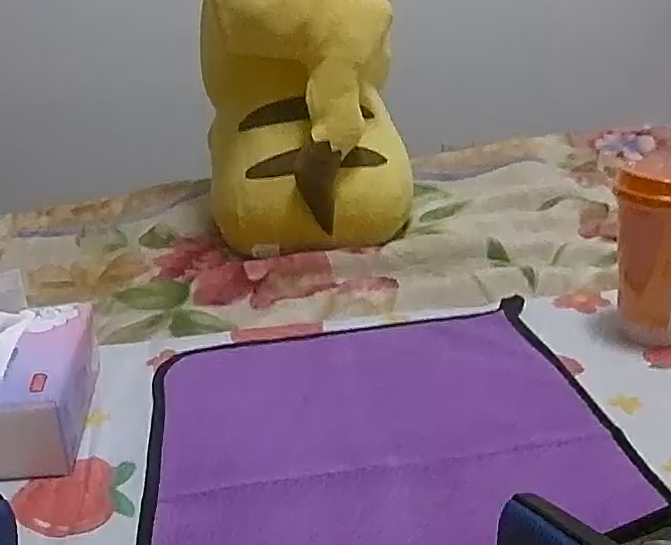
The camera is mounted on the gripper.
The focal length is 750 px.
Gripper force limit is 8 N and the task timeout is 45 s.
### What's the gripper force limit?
8 N

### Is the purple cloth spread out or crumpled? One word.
Spread

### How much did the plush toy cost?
I can't tell the plush toy's price from a photo.

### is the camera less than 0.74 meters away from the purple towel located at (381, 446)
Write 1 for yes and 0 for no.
1

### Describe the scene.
A purple cloth with a dark border lies on a white surface printed with fruit and stars, with a tissue box on the left and an orange container on the right. Behind it, a yellow plush toy with brown stripes sits facing away on a floral fabric, against a plain grey wall.

